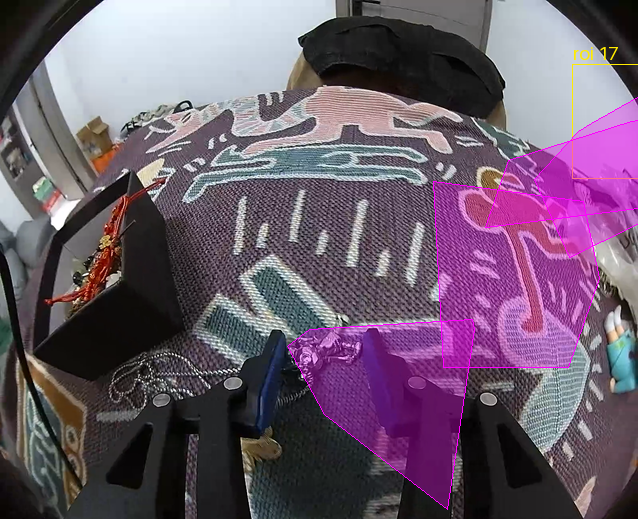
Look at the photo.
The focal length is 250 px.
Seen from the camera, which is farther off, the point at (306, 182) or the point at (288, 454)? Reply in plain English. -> Looks like the point at (306, 182).
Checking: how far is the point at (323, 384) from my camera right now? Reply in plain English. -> About 116 mm.
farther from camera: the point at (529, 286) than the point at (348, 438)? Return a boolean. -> True
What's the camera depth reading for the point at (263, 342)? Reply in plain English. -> It's roughly 129 mm from the lens.
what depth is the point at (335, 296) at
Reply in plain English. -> Maybe 142 mm.
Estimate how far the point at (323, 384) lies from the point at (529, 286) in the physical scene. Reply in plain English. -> approx 165 mm
